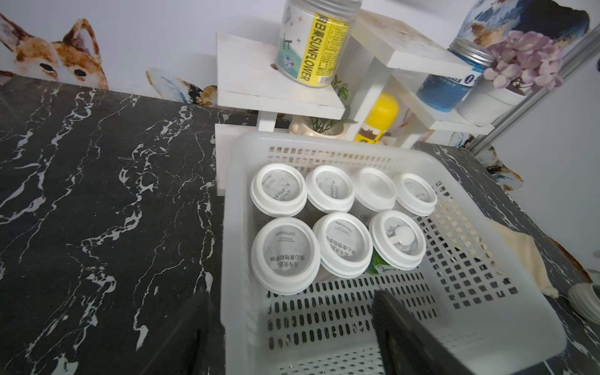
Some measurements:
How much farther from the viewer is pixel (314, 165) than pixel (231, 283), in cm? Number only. 15.6
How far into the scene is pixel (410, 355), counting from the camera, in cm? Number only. 7.3
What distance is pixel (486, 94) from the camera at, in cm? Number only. 31.7
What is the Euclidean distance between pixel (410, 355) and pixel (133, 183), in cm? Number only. 35.6
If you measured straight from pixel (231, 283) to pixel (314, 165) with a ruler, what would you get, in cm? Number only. 20.0
